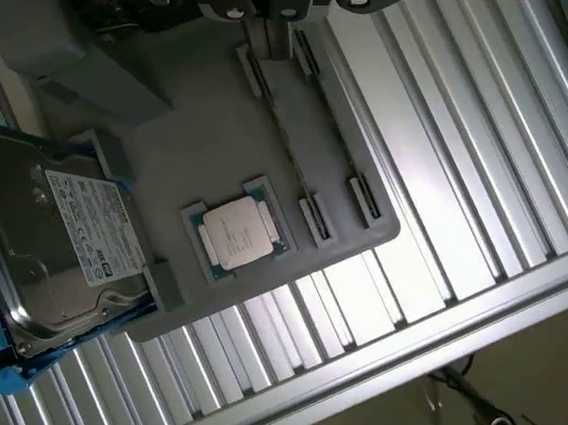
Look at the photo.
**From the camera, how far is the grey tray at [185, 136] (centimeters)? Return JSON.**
{"value_cm": 30.6}

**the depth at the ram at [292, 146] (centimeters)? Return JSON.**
{"value_cm": 30.0}

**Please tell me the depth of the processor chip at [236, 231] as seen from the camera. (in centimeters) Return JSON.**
{"value_cm": 29.0}

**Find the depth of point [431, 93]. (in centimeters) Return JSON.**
{"value_cm": 30.7}

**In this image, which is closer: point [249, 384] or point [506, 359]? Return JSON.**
{"value": "point [249, 384]"}

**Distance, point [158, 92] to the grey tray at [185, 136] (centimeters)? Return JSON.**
{"value_cm": 3.5}

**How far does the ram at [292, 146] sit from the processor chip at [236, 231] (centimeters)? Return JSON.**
{"value_cm": 7.1}

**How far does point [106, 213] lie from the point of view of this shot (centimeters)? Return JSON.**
{"value_cm": 25.6}

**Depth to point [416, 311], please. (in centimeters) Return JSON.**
{"value_cm": 30.5}

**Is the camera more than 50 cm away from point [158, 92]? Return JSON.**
{"value": false}

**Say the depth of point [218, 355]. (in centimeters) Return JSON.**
{"value_cm": 31.1}

